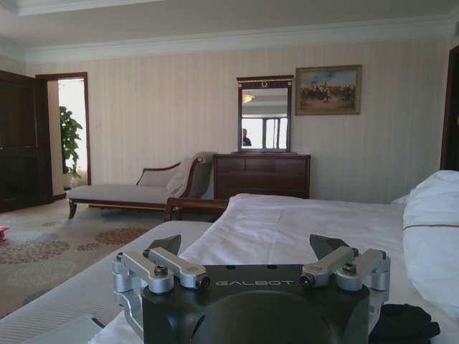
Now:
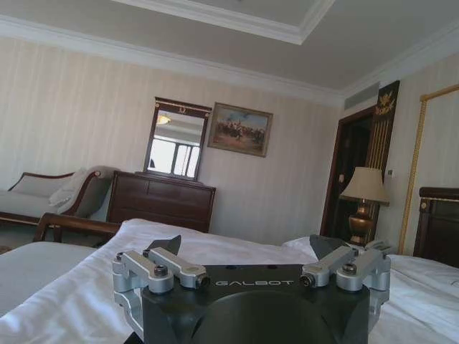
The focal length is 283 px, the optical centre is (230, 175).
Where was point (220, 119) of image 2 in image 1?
[304, 84]
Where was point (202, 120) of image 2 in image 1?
[286, 89]
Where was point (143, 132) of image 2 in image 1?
[231, 114]
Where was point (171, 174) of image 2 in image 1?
[264, 149]
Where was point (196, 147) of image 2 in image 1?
[283, 118]
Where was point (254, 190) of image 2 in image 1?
[352, 152]
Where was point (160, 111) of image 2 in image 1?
[243, 90]
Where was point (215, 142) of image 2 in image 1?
[302, 109]
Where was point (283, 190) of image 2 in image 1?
[386, 146]
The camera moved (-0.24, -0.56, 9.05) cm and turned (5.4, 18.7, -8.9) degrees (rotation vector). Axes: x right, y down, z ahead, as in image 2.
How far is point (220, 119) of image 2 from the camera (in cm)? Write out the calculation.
In image 1: (304, 84)
Lens distortion: small
Without the rotation = (304, 84) rotated by (-5.4, -18.7, 8.9) degrees = (220, 120)
Parallax in y = 120 - 119 = 1 px, too small to triangulate
Estimated depth ≈ 372.5 cm
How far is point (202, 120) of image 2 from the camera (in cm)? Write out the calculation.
In image 1: (286, 89)
Lens distortion: small
Without the rotation = (286, 89) rotated by (-5.4, -18.7, 8.9) degrees = (203, 121)
Parallax in x = 203 - 202 = 1 px, too small to triangulate
Estimated depth ≈ 367.1 cm
